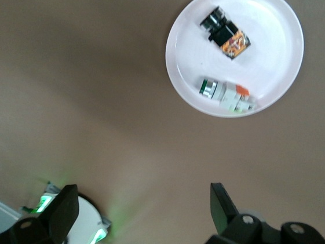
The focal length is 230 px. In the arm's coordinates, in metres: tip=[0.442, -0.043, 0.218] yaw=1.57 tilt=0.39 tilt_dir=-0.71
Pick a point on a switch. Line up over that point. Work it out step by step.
Switch: at (225, 34)
Going straight down, the gripper lands at: (186, 90)
Gap right in the picture: about 0.051 m
Gap up in the picture: about 0.089 m
Picture right, in the arm's axes = (cos(yaw), sin(yaw)) = (cos(1.57), sin(1.57)) = (0.001, 1.000)
Picture up, in the arm's axes = (-sin(yaw), cos(yaw)) = (-1.000, 0.001)
Move = gap right * picture right + gap up * picture up = 0.051 * (0.001, 1.000) + 0.089 * (-1.000, 0.001) = (-0.089, 0.051) m
New position = tip + move = (0.442, -0.043) + (-0.089, 0.051) = (0.353, 0.008) m
Length of the move = sqrt((-0.089)^2 + 0.051^2) = 0.103 m
Lined up already (within 0.02 m)? 0.103 >= 0.02, so no
